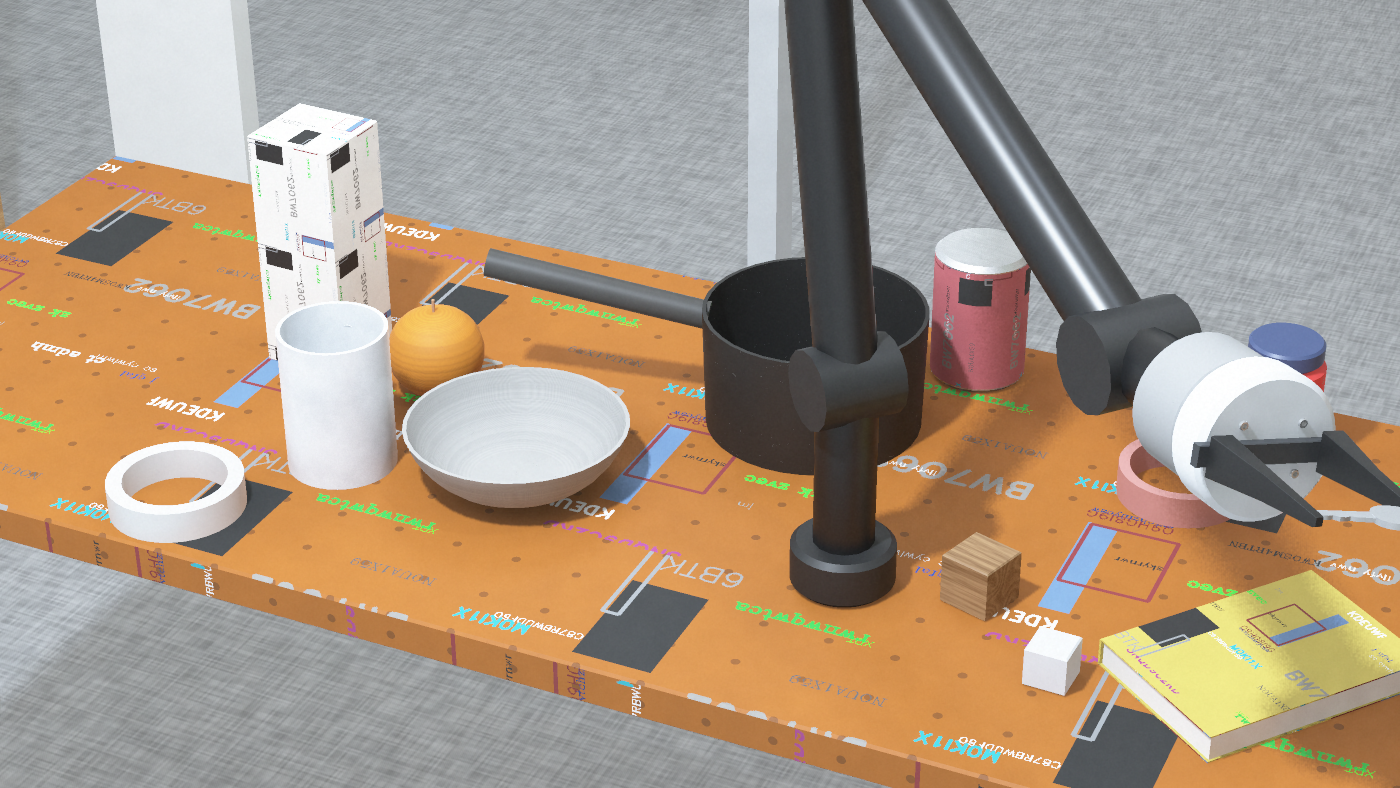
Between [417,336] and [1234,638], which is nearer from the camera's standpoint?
[1234,638]

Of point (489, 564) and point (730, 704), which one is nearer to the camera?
point (730, 704)

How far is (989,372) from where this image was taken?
79.56 inches

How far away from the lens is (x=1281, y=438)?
51.38 inches

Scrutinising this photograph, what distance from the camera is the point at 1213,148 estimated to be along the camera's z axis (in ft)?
13.74

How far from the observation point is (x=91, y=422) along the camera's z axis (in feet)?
6.56

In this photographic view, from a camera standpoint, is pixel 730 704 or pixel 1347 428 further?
pixel 1347 428

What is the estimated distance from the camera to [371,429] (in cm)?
190.2

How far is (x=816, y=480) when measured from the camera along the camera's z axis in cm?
176.2

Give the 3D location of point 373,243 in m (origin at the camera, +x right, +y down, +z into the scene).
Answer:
(-0.255, -0.118, 2.046)

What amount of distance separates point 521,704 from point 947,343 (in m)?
1.06

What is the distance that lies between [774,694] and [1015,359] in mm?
442

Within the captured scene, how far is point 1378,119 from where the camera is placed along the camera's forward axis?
4281mm

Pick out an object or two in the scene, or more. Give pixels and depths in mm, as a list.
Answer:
- block [1052,660]: 1686 mm
- book [1256,664]: 1691 mm

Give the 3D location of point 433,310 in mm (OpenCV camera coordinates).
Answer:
(-204, -64, 2005)

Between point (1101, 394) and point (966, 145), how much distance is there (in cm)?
17.7

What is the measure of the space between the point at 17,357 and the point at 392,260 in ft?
1.07

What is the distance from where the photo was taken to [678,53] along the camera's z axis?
4.53 metres
